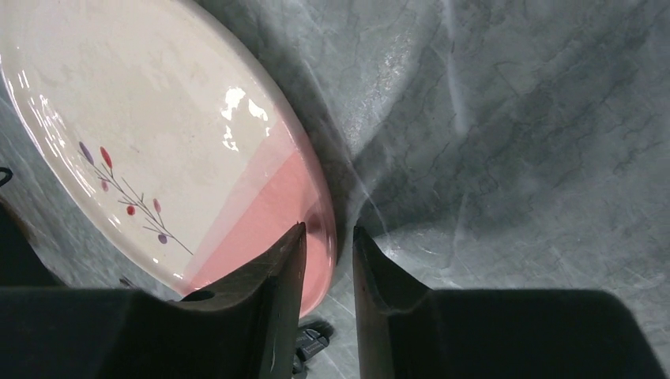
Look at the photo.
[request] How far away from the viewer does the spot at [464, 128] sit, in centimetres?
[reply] 10.6
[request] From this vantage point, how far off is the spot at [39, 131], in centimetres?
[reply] 21.9
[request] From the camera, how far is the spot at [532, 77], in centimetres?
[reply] 9.0
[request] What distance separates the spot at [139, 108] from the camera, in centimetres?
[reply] 16.4
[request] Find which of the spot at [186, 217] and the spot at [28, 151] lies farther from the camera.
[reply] spot at [28, 151]
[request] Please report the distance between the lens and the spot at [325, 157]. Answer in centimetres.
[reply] 13.6
